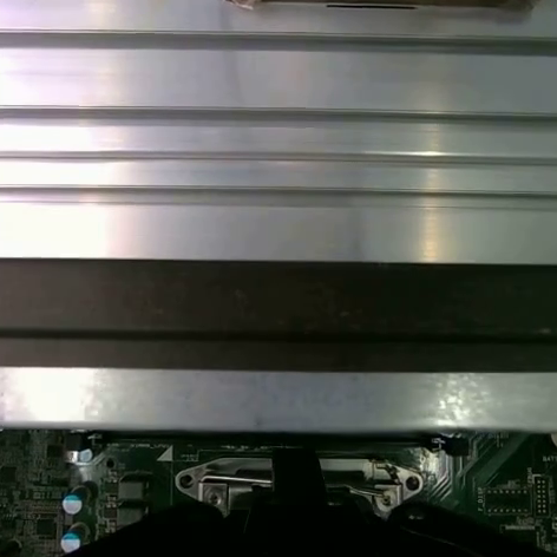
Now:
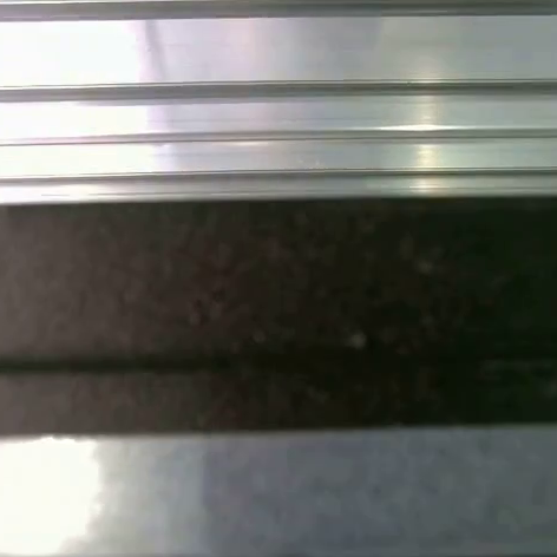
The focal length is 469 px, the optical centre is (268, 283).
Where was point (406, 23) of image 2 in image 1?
[420, 56]
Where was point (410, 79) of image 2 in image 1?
[422, 108]
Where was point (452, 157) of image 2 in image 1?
[456, 180]
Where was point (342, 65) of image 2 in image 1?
[361, 94]
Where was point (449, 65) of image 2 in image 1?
[458, 96]
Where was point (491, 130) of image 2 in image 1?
[494, 157]
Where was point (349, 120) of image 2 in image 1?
[366, 145]
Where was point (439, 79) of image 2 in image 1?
[449, 109]
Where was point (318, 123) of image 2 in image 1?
[337, 146]
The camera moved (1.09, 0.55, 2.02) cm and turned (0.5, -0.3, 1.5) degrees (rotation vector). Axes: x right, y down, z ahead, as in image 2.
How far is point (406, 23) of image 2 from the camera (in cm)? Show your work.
Match in image 1: (420, 56)
Lens distortion: small
With the camera's turn undone = (420, 56) rotated by (-0.5, 0.3, -1.5) degrees = (416, 57)
Disparity in y = 57 - 23 = 34 px
Pixels from centre = 57 - 283 = -226 px
Depth = (focal length × move down - pixels from centre × move ahead) / disparity = (469 × 0.55 - (-226) × 2.02) / 34 = (257.95 - (-456.52)) / 34 = 714.47 / 34 = 21.0 cm
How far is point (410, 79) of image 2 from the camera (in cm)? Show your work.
Match in image 1: (422, 108)
Lens distortion: small
With the camera's turn undone = (422, 108) rotated by (-0.5, 0.3, -1.5) degrees = (420, 108)
Disparity in y = 108 - 79 = 29 px
Pixels from centre = 108 - 283 = -175 px
Depth = (focal length × move down - pixels from centre × move ahead) / disparity = (469 × 0.55 - (-175) × 2.02) / 29 = (257.95 - (-353.5)) / 29 = 611.45 / 29 = 21.1 cm
